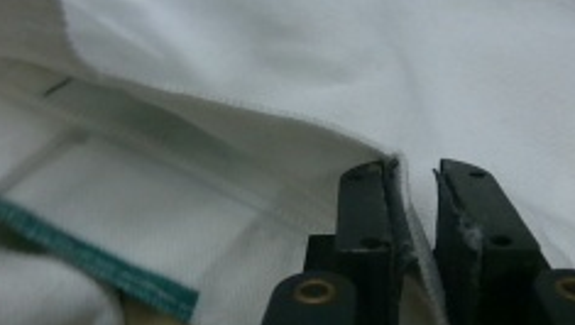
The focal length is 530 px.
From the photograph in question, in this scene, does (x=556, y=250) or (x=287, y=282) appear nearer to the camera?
(x=287, y=282)

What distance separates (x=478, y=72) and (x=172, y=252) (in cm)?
11.1

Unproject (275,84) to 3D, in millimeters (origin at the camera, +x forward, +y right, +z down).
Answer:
(160, -3, -23)

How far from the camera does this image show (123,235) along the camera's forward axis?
0.394 ft

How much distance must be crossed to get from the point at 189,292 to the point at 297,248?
0.026m

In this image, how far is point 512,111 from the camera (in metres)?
0.159

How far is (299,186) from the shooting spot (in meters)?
0.129

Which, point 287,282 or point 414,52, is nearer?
point 287,282

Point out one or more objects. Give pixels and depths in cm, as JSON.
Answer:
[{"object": "white hem", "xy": [341, 10], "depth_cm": 17.7}]

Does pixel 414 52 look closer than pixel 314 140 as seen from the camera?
No

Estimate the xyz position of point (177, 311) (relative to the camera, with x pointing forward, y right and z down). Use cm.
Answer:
(11.1, -2.1, 3.0)

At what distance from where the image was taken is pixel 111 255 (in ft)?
0.381

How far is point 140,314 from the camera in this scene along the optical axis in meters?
0.122

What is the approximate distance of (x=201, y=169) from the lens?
135 mm

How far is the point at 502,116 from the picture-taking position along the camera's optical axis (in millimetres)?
158

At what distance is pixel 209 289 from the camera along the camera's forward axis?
0.375 ft

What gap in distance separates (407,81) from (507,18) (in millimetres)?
51
